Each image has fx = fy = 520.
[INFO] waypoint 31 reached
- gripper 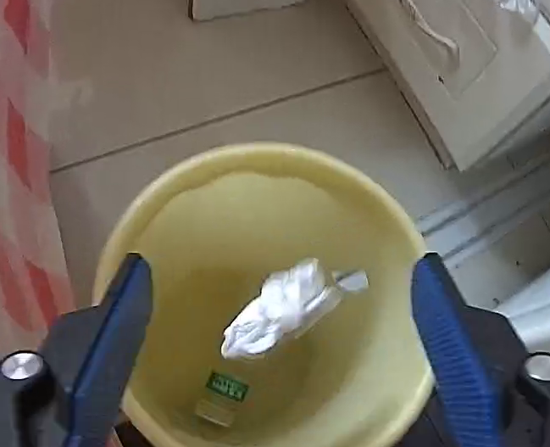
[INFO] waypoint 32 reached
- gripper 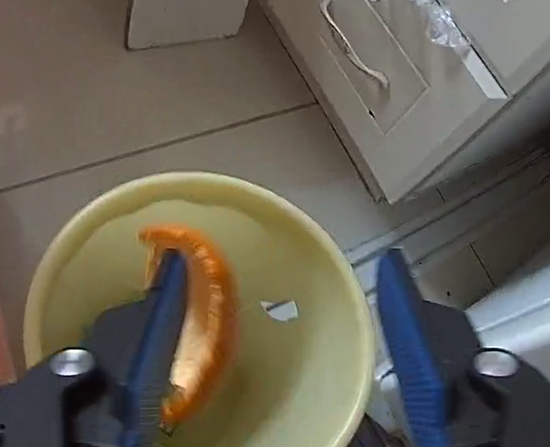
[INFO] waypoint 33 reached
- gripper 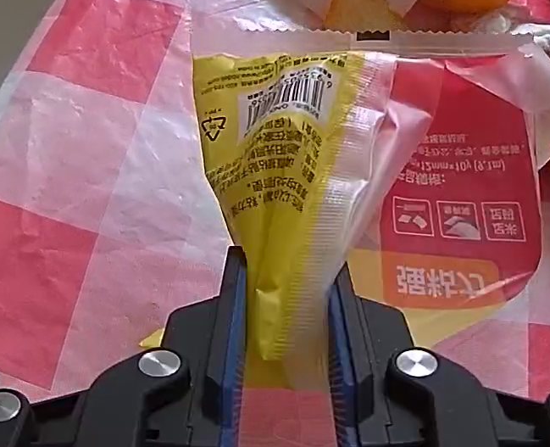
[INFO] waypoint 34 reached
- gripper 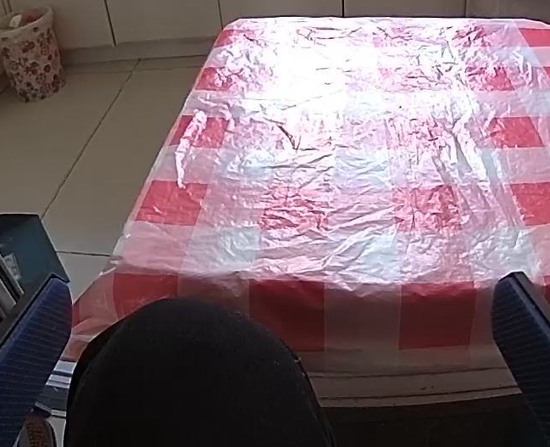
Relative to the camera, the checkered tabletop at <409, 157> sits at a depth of 0.483m.
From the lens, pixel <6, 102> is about 1.510m away.
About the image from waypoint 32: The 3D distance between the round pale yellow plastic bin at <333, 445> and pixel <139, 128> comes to 0.462m.
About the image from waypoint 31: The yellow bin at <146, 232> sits 0.325m from the camera.
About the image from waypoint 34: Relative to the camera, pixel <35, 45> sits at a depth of 1.403m.
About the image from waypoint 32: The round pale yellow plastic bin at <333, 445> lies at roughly 0.305m from the camera.
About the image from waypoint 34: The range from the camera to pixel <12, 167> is 1.264m.
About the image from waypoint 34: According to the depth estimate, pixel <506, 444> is 0.671m from the camera.
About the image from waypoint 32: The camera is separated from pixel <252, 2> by 0.768m.
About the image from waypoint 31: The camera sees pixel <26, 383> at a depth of 0.074m.
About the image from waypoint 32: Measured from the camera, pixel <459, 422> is 0.073m away.
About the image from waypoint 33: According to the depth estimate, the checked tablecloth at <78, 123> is 0.186m from the camera.
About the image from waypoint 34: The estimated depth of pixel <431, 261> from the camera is 0.386m.
